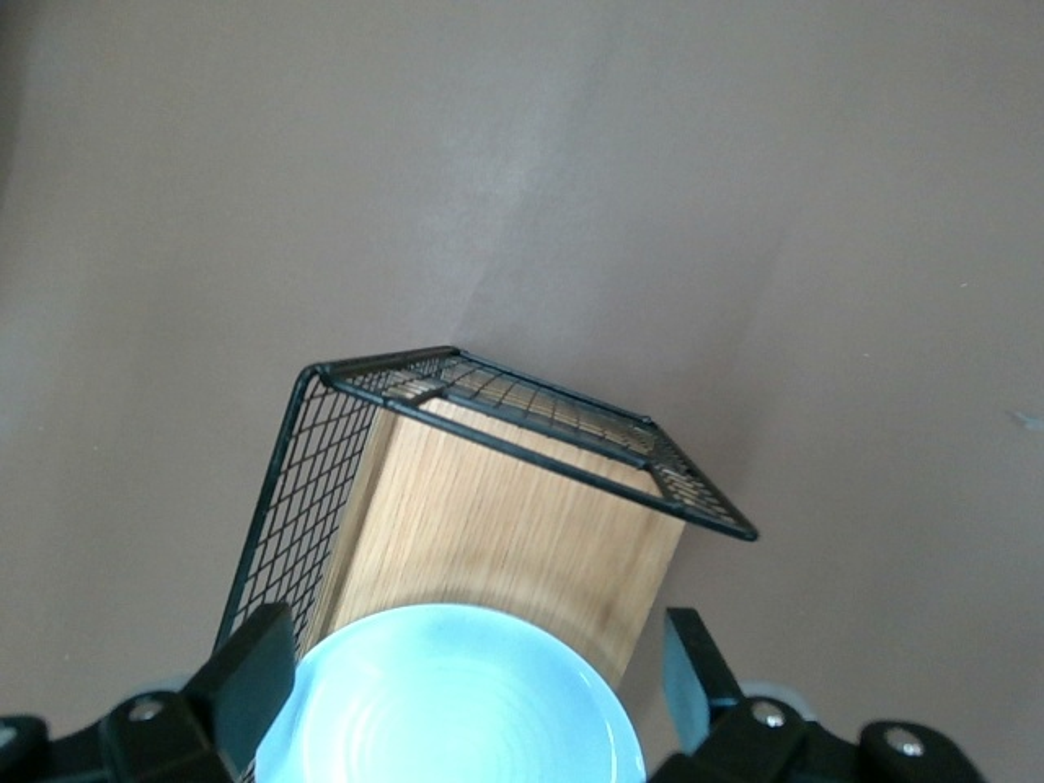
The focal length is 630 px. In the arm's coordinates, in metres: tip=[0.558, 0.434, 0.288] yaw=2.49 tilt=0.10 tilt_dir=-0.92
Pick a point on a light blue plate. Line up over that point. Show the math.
Light blue plate: pixel (452, 697)
Spot straight below the gripper: (527, 496)
Offset right in the image ≈ -0.038 m
Offset up in the image ≈ -0.099 m
Image right, in the arm's axes = (cos(yaw), sin(yaw)) = (cos(2.49), sin(2.49)) = (-0.795, 0.606)
Image up, in the arm's axes = (-sin(yaw), cos(yaw)) = (-0.606, -0.795)
Move = offset right × image right + offset up × image up = -0.038 × (-0.795, 0.606) + (-0.099) × (-0.606, -0.795) = (0.090, 0.056) m
Target = tip + move = (0.558, 0.434) + (0.090, 0.056) = (0.648, 0.490) m
Length of the move = √(0.090² + 0.056²) = 0.106 m
Lined up to begin with (within 0.02 m)? 0.106 ≥ 0.02, so no
